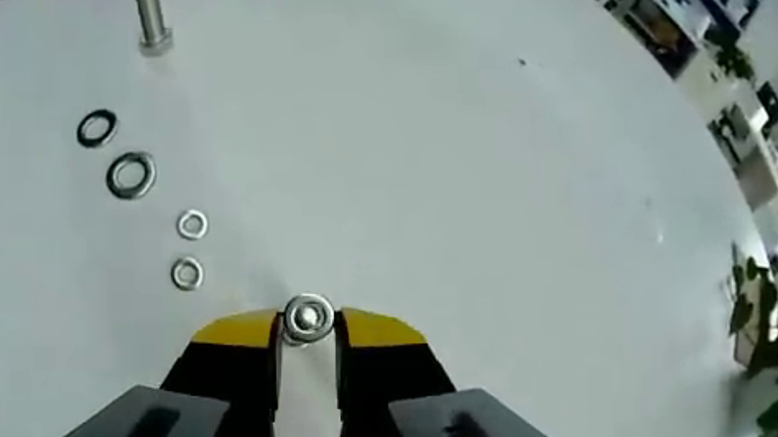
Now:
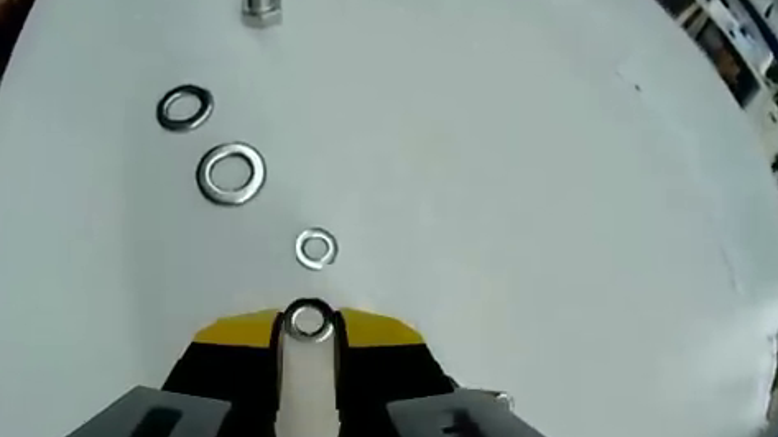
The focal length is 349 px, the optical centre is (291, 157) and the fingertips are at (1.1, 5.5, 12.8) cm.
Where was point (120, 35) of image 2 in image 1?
[46, 71]
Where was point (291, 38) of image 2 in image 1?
[188, 62]
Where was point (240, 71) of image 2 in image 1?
[142, 96]
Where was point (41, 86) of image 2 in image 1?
out of view
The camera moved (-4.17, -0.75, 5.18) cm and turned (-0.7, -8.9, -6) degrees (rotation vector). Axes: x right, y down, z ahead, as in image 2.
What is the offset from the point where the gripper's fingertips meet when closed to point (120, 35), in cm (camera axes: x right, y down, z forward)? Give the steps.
Same point in image 1: (46, 71)
Lens distortion: too large to triangulate
Depth by eye: about 25.3 cm
Right of the camera: about -14.3 cm
Down from the camera: about -10.3 cm
Offset = (right, down, depth) - fingertips = (-14.3, -10.3, 25.3) - (1.1, 5.5, 12.8) = (-15.4, -15.8, 12.5) cm
Is that point where the fingertips would close? no
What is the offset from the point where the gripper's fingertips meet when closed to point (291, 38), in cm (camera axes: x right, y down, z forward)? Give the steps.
Same point in image 1: (188, 62)
Lens distortion: too large to triangulate
Depth by eye: about 24.1 cm
Right of the camera: about 0.0 cm
Down from the camera: about -8.6 cm
Offset = (right, down, depth) - fingertips = (0.0, -8.6, 24.1) - (1.1, 5.5, 12.8) = (-1.1, -14.1, 11.3) cm
Is that point where the fingertips would close? no
